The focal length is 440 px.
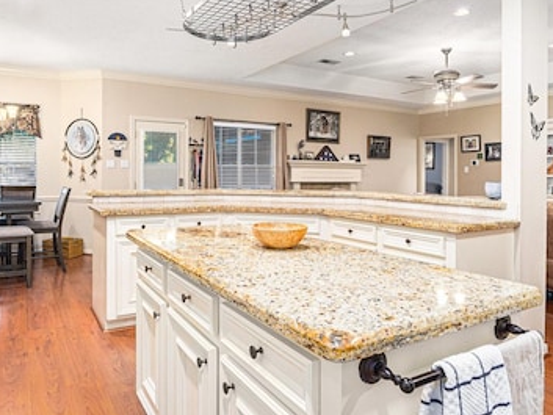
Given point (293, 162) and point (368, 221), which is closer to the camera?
point (368, 221)

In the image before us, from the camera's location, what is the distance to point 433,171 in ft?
35.6

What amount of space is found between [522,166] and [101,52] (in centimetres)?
449

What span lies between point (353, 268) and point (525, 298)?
49 cm

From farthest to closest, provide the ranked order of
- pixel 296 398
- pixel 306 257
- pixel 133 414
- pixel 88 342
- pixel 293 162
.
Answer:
1. pixel 293 162
2. pixel 88 342
3. pixel 133 414
4. pixel 306 257
5. pixel 296 398

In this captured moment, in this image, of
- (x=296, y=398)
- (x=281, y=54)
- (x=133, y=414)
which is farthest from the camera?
(x=281, y=54)

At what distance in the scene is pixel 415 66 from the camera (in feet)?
21.4

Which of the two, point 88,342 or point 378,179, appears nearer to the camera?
point 88,342

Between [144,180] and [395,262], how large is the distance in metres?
5.40

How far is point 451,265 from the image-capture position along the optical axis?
2.73 m

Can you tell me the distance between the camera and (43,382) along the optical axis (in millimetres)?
2458

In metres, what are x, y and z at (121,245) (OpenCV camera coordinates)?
(-1.14, 0.27, 3.15)

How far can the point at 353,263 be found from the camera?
1578 millimetres

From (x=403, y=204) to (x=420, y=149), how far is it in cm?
627

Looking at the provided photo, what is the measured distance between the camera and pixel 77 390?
2.39 metres

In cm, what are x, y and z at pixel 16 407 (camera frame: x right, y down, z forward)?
(-131, 100, 219)

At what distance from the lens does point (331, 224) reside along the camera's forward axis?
3712mm

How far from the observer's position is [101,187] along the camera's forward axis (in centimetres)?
611

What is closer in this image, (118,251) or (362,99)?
(118,251)

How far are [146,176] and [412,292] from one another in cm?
574

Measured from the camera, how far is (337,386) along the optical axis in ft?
2.95

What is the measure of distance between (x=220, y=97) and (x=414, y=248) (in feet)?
15.8

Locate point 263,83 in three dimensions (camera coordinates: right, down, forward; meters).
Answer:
(-0.21, -1.94, 6.71)
